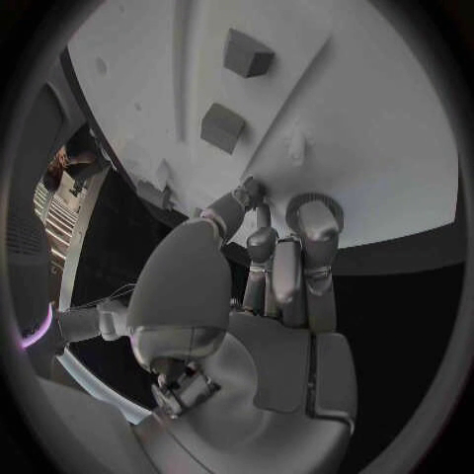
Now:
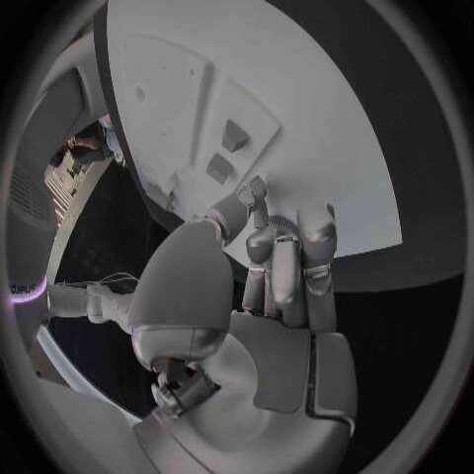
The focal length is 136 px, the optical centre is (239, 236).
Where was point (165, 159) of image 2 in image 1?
[147, 143]
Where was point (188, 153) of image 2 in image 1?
[173, 122]
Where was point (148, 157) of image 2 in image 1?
[129, 148]
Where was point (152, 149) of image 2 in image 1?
[131, 136]
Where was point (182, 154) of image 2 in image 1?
[165, 127]
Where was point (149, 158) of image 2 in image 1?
[131, 149]
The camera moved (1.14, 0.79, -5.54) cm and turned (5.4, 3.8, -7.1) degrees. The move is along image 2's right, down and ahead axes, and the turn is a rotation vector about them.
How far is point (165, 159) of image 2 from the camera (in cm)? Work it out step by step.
In image 1: (147, 143)
Lens distortion: too large to triangulate
Estimated depth ≈ 17.6 cm
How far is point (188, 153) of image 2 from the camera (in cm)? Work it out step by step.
In image 1: (173, 122)
Lens distortion: too large to triangulate
Estimated depth ≈ 14.7 cm
